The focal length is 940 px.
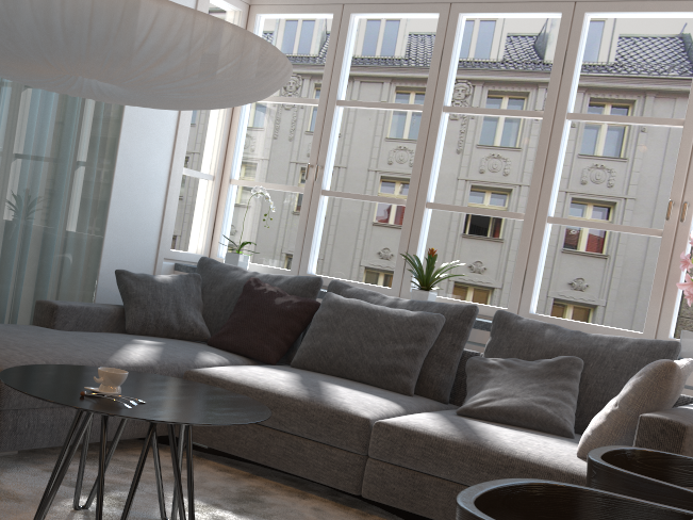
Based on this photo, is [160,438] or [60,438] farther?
[160,438]

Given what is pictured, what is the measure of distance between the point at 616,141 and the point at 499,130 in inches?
300

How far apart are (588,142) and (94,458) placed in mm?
59048

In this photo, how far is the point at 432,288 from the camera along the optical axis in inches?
200

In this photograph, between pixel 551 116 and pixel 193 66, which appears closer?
pixel 193 66

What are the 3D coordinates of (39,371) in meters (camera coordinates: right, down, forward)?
(-0.98, 0.35, 2.94)

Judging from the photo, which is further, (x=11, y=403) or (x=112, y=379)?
(x=11, y=403)

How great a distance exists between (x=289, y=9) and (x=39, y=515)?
3887mm

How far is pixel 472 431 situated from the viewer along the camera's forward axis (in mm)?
3571

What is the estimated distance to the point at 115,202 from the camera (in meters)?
5.21

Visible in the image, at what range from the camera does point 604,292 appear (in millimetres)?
58482

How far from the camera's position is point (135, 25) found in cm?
279

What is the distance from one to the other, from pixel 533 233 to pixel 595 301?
5564 centimetres

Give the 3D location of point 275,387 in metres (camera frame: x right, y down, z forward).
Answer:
(-0.30, 0.53, 3.91)

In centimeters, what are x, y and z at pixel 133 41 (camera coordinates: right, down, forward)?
(-64, -66, 284)

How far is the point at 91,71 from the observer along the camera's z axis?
3062 millimetres

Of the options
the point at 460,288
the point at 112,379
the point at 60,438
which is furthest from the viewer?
the point at 460,288

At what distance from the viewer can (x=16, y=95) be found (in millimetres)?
4541

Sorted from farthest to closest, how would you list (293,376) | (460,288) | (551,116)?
1. (460,288)
2. (551,116)
3. (293,376)

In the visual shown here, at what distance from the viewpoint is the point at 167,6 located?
278 centimetres

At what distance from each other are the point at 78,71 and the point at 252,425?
1.61 m

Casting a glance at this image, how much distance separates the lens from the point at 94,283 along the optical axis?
5.15 m

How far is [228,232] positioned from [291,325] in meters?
38.8
